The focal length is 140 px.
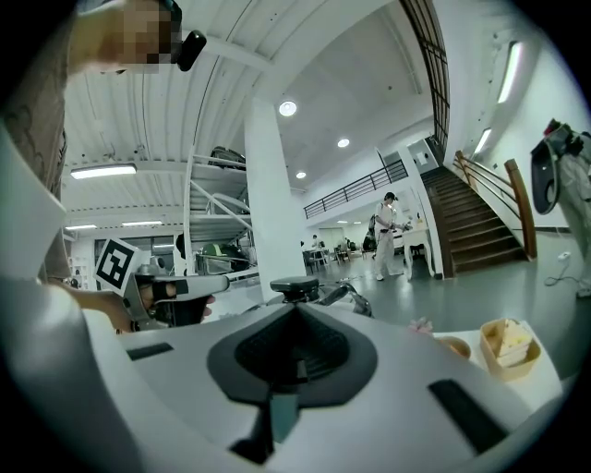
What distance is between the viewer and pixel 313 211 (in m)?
7.787

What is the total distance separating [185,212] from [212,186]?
59.3 centimetres

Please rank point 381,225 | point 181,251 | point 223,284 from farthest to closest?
point 381,225 → point 181,251 → point 223,284

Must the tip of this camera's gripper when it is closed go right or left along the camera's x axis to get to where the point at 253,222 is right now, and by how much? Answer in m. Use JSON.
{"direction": "left", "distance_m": 0.293}

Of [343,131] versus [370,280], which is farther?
[343,131]

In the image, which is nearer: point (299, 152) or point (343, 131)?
point (343, 131)

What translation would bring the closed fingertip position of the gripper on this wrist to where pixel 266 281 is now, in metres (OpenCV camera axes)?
(-0.183, 0.263, 0.767)

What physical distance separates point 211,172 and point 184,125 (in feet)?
3.941

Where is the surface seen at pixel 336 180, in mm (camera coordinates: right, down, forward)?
(2158, -2751, 6884)

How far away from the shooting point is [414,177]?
67.53 inches

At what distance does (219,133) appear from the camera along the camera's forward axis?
1.599 meters

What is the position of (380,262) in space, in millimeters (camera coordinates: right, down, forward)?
(1666, 581, 2434)

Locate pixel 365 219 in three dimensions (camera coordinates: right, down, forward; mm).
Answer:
(3474, -680, 6485)

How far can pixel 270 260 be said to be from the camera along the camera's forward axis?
2.713 feet

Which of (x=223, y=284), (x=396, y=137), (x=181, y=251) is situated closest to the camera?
(x=223, y=284)

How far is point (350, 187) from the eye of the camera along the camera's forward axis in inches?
250.44

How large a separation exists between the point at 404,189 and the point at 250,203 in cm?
619.5

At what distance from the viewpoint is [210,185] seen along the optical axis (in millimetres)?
1196

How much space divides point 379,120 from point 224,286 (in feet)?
24.035

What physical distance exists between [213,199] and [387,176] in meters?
6.760

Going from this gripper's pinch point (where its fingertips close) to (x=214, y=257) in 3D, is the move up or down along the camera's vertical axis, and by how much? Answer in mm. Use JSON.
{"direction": "down", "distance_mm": 114}

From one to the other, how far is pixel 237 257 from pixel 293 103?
14.610 feet

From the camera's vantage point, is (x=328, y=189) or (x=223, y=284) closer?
(x=223, y=284)

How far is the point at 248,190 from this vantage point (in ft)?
3.357

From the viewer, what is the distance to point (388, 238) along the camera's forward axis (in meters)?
2.341

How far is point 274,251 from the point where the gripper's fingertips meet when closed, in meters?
0.753

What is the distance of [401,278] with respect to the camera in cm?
201.8
